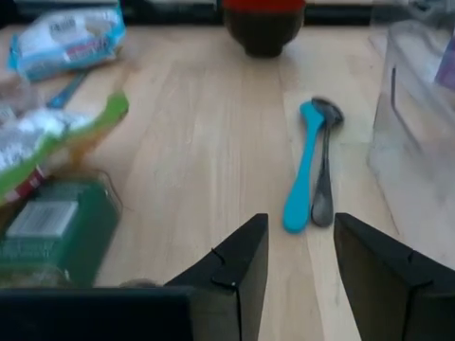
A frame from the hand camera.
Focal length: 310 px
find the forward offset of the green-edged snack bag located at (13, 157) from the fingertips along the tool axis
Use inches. About 2.5 inches.
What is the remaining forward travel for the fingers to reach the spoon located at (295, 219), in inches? About 3.9 inches.
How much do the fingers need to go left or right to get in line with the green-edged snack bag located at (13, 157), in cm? 15.2 centimeters to the left.
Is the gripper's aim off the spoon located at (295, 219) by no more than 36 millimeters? No.
